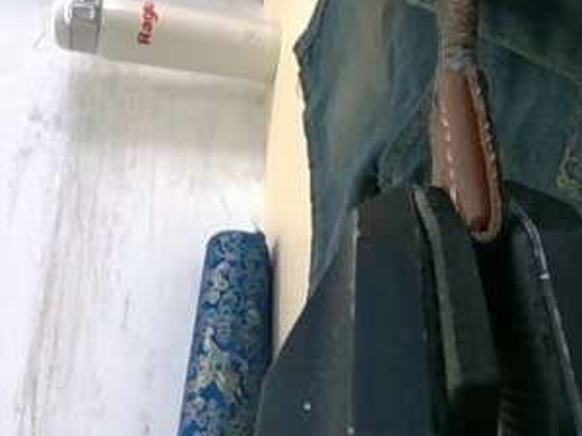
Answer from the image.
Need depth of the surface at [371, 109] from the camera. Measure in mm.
422 mm
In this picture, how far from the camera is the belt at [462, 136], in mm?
85 mm
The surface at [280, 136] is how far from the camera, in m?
0.729 m
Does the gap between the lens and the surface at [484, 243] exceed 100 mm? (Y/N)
N
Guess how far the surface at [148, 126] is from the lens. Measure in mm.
789 mm
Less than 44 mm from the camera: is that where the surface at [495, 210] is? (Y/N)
N
